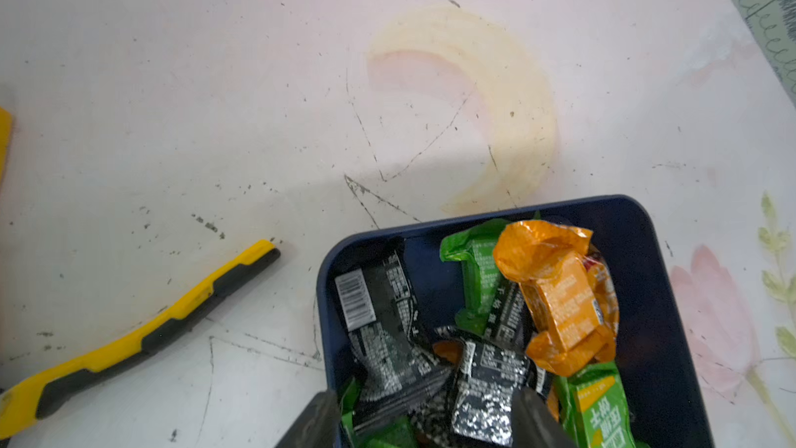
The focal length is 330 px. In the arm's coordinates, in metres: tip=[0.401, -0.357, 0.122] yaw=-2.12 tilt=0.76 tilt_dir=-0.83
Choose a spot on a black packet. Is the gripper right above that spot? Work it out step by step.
Black packet: pixel (485, 405)
Spot straight below the gripper: (390, 373)
Gap right in the image ≈ 0.047 m
Gap up in the image ≈ -0.015 m
Image right, in the arm's axes = (cos(yaw), sin(yaw)) = (cos(-2.12), sin(-2.12)) = (-0.522, -0.853)
Image up, in the arm's axes = (-sin(yaw), cos(yaw)) = (0.853, -0.522)
Move = gap right * image right + gap up * image up = 0.047 * (-0.522, -0.853) + (-0.015) * (0.853, -0.522) = (-0.037, -0.032) m
Goal = tip + move = (0.401, -0.357) + (-0.037, -0.032) = (0.364, -0.389) m
Distance to move = sqrt((-0.037)^2 + (-0.032)^2) = 0.049 m
Lined up (within 0.02 m)? 0.049 >= 0.02, so no
